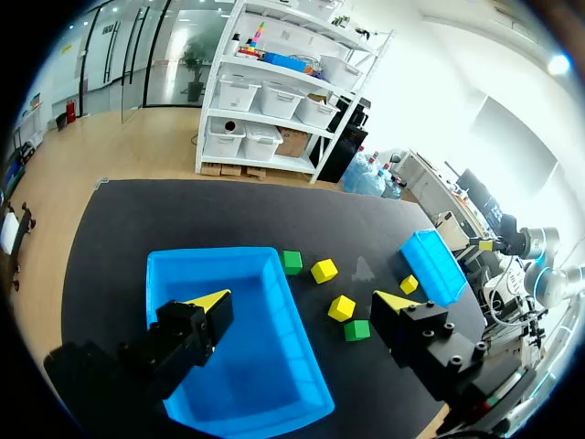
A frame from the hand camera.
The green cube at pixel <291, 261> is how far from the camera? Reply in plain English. Looks like 12.2 inches.
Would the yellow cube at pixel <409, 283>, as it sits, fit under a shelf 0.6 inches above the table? No
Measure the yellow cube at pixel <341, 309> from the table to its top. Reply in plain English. Its top is 1.1 inches up.
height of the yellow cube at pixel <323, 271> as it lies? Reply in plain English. It's 1.2 inches tall.
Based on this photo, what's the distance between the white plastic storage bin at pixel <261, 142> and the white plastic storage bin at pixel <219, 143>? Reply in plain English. My estimate is 12.9 inches.
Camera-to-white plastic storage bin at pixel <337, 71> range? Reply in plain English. It's about 42.9 inches away.
